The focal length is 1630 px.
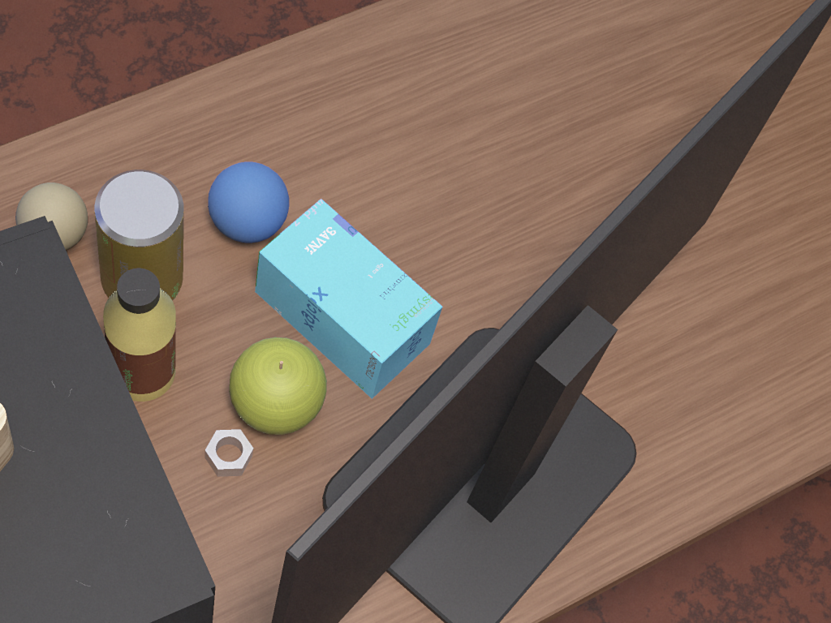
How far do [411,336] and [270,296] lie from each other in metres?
0.131

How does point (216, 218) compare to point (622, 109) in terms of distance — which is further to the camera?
point (622, 109)

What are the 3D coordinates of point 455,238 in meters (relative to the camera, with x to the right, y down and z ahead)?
(0.034, -0.062, 1.380)

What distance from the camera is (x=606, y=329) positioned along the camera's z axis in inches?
41.07

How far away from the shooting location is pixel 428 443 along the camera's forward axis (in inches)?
35.70

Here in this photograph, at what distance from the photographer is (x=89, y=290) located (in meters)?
1.314

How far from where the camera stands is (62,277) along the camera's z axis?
1.143m

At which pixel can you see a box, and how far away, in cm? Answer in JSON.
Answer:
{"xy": [346, 298], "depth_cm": 126.1}

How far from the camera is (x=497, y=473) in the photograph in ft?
3.896

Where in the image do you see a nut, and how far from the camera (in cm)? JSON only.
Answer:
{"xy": [232, 440], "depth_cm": 126.4}

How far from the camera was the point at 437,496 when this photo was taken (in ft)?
3.633

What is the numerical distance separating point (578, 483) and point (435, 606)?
15.5cm

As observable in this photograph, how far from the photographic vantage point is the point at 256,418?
1237mm

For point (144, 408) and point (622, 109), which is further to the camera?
point (622, 109)

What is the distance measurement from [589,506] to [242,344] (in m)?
0.306

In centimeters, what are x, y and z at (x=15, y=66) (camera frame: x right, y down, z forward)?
(-51.8, -31.7, 210.9)

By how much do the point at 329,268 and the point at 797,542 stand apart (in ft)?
3.040

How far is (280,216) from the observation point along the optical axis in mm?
1316

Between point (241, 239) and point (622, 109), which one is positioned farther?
point (622, 109)
